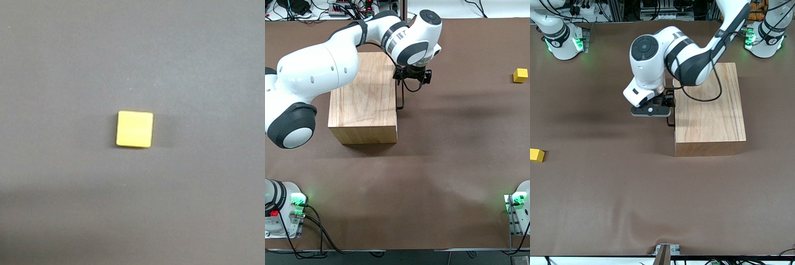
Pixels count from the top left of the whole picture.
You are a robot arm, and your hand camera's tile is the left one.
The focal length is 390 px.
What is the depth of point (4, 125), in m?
0.614
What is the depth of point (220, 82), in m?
0.596
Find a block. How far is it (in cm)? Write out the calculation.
Location: (136, 128)
Edge pixels: (116, 128), (152, 130)
Apparent size = √((152 - 116)² + (130 - 128)²) = 36 px
True size ≈ 5.3 cm
Depth = focal length × true size / apparent size = 390 × 5.3 / 36 = 57.4 cm
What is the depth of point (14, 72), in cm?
60.2
